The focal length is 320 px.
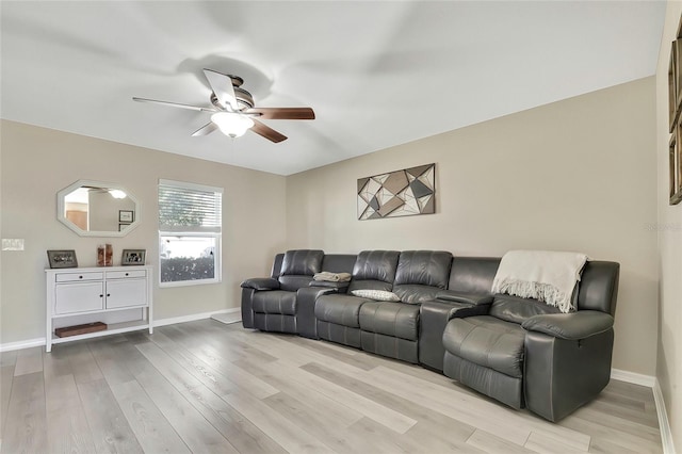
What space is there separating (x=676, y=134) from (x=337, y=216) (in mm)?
3873

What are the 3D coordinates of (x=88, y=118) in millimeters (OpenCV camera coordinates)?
(-2683, -1152, 3412)

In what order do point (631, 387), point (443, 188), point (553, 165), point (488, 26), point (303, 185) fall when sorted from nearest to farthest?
point (488, 26)
point (631, 387)
point (553, 165)
point (443, 188)
point (303, 185)

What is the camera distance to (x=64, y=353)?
10.7ft

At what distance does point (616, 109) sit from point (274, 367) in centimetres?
360

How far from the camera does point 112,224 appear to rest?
404cm

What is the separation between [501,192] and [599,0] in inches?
68.3

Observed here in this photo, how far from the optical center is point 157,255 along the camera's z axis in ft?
14.4

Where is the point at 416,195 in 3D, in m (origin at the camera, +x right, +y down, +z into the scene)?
(0.94, -0.39, 4.00)

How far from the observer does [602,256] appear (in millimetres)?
2664

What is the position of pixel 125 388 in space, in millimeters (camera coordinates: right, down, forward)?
(-1627, 1217, 2416)

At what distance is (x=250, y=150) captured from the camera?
4.61m

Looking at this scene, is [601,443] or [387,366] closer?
[601,443]

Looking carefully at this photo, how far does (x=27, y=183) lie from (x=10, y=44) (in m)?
1.89

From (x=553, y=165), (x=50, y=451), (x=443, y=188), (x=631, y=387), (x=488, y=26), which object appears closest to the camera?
(x=50, y=451)

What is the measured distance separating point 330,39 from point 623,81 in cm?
237

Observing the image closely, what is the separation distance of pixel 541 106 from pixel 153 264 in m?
4.90

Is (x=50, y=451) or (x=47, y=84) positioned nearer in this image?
(x=50, y=451)

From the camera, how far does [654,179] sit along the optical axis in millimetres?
2447

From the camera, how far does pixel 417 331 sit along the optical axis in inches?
110

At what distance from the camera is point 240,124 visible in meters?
2.68

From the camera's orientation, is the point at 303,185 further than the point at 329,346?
Yes

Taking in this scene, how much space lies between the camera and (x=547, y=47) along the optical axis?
2.23 metres
